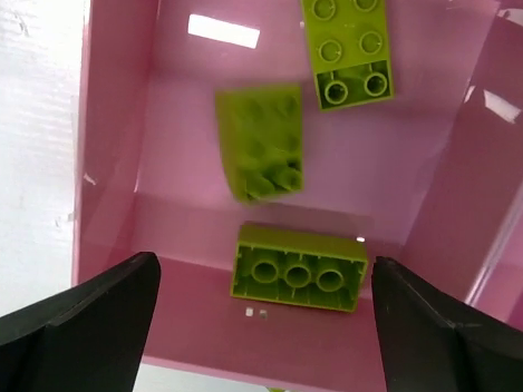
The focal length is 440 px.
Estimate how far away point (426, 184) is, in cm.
21.7
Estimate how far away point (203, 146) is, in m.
0.212
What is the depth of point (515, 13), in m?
0.174
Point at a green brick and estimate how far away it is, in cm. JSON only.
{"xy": [346, 17], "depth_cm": 17.1}
